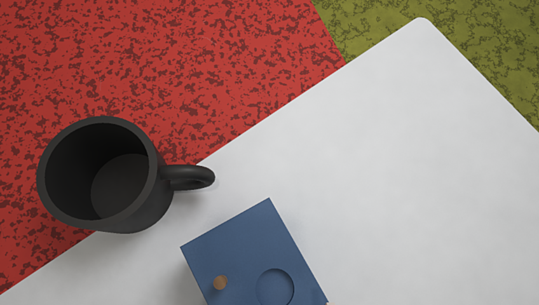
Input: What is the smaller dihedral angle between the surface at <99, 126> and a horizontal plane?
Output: Approximately 89 deg.
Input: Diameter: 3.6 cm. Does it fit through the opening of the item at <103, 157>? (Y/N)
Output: Y.
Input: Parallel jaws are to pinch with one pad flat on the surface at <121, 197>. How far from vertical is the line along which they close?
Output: Approximately 0 deg.
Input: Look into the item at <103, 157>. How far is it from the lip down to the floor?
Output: Approximately 6.2 cm.
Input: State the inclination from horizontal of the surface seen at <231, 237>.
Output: Approximately 0 deg.
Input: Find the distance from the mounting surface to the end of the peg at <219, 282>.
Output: Approximately 1.6 cm.
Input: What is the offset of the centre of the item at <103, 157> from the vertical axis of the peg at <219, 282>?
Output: Approximately 10.0 cm.
